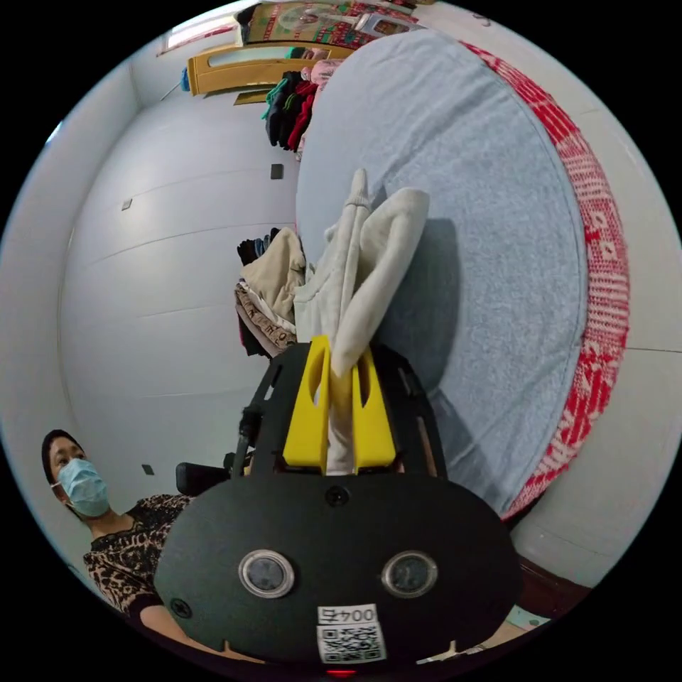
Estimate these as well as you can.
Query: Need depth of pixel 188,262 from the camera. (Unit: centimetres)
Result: About 109.7 cm.
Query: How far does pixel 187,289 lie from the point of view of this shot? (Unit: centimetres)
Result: Its depth is about 112.4 cm.
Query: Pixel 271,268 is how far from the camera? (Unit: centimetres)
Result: 80.7 cm.
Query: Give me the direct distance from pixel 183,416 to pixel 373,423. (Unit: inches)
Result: Around 68.2 in, point to point.
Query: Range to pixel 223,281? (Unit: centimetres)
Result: Close to 119.1 cm.
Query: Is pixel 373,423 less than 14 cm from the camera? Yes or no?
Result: yes
